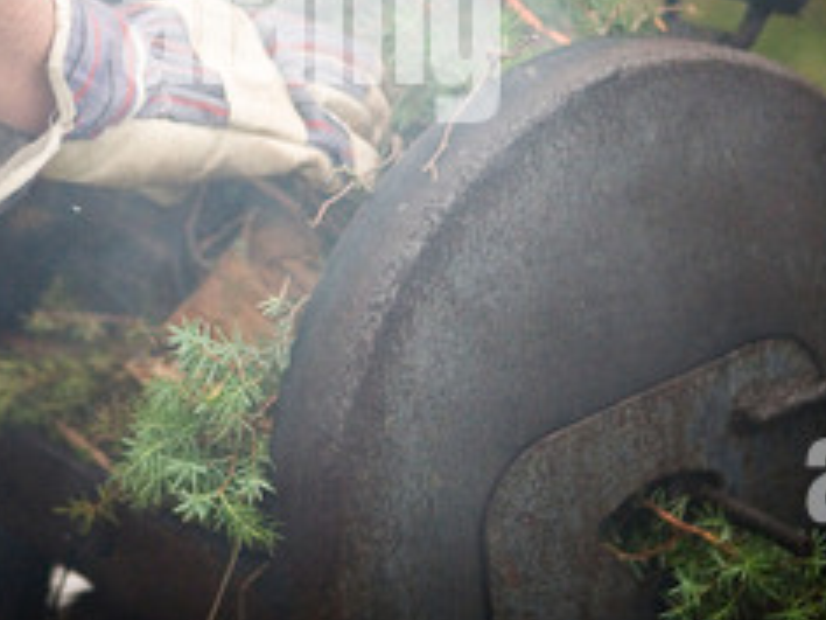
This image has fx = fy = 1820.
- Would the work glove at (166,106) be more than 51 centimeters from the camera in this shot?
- Yes
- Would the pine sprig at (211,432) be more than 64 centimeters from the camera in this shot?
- Yes
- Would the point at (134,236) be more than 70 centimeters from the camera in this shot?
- Yes
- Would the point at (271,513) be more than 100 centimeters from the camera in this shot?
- No
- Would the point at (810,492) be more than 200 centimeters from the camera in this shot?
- No
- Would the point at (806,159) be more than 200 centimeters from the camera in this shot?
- No
